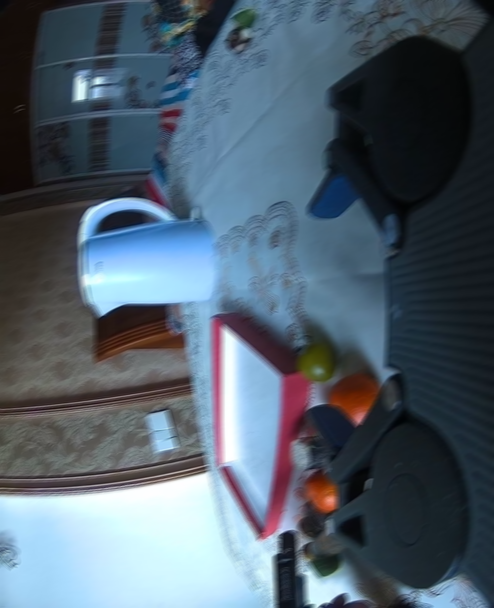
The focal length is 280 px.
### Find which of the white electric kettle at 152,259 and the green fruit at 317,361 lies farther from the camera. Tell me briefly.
Farther: the white electric kettle

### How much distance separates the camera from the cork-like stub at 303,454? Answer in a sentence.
The cork-like stub at 303,454 sits about 21.3 centimetres away.

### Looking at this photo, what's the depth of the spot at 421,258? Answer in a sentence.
It's 5.1 centimetres away.

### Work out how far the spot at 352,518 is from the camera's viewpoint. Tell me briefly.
6.8 centimetres, roughly.

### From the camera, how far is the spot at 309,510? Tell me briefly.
Estimated at 22.1 centimetres.

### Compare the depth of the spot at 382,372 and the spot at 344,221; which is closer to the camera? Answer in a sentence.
The spot at 382,372 is closest.

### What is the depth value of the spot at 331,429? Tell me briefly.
Roughly 10.5 centimetres.

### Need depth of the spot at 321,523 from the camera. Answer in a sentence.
It's 20.5 centimetres away.

